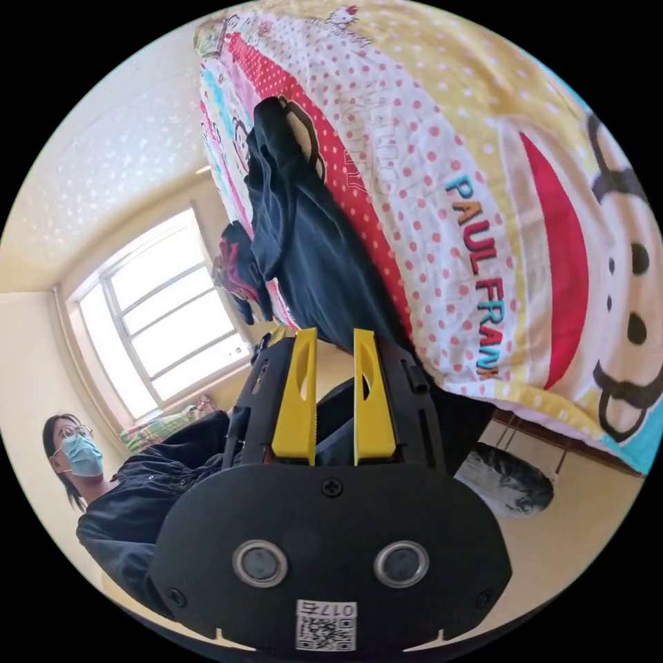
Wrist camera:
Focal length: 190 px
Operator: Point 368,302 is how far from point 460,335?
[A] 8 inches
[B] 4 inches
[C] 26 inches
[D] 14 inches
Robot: [B] 4 inches
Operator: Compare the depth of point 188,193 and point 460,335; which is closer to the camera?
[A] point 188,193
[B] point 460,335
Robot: [B] point 460,335
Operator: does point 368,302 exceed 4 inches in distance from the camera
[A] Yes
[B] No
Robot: [A] Yes
